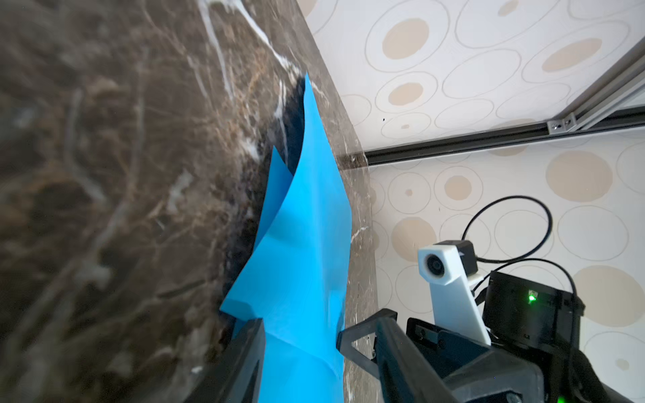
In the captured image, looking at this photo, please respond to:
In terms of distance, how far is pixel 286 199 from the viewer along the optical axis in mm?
138

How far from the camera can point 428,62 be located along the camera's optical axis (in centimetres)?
33.3

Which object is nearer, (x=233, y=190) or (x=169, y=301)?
(x=169, y=301)

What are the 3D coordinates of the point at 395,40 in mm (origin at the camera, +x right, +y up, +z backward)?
(101, 199, -298)

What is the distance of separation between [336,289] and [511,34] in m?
0.38

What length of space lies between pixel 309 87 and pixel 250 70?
3.31 inches

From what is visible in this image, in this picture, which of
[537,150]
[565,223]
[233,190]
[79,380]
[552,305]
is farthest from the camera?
[537,150]

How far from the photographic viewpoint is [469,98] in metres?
0.41

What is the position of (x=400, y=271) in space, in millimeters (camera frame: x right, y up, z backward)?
(202, -164, -564)

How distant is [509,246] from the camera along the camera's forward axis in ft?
1.65

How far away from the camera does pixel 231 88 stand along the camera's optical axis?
106mm

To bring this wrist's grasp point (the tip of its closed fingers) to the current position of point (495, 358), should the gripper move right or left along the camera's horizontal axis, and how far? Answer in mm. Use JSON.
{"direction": "right", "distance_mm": 112}

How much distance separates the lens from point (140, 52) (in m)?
0.07

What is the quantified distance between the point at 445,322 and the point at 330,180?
0.510ft

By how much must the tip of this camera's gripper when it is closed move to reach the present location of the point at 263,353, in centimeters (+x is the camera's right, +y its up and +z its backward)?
(-2.5, -1.2, -0.4)

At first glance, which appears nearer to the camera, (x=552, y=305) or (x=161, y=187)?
(x=161, y=187)

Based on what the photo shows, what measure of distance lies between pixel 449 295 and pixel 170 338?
7.87 inches

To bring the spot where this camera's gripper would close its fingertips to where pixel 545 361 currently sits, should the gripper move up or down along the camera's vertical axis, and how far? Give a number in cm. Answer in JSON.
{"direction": "down", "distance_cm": 7.5}

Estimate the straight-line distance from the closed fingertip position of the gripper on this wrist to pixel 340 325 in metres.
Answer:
0.14

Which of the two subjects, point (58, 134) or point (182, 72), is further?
point (182, 72)

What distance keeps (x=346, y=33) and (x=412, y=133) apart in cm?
31.3

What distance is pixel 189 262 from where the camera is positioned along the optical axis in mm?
78

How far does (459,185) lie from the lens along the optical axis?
1.817 ft

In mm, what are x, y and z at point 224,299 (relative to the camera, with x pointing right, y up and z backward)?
(-38, -37, -91)

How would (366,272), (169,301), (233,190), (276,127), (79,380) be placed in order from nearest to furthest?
1. (79,380)
2. (169,301)
3. (233,190)
4. (276,127)
5. (366,272)

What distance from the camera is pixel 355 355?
202mm

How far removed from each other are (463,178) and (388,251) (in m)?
0.25
